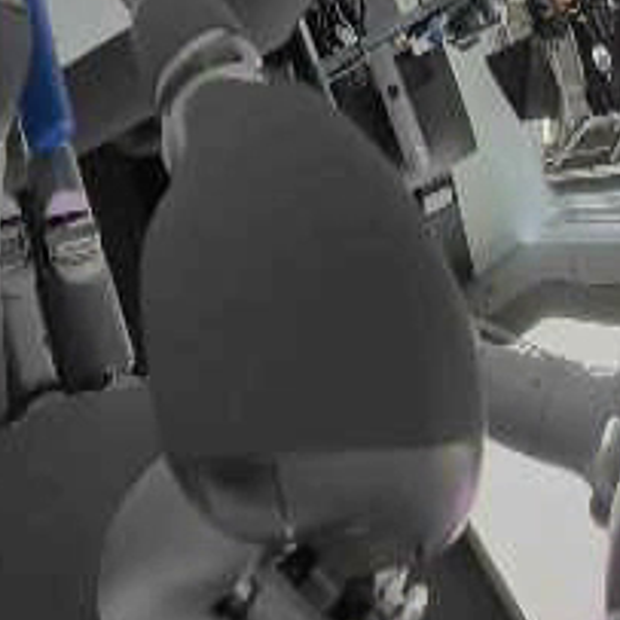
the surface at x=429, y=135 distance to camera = 1.41 metres
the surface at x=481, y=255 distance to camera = 3.89 metres
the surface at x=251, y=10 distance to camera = 0.31 metres
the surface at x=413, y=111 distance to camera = 1.35 metres
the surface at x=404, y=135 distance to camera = 1.36 metres
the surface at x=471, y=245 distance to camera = 3.88 metres
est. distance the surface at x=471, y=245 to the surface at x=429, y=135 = 2.69 metres
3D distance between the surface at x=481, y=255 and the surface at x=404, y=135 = 2.84 metres
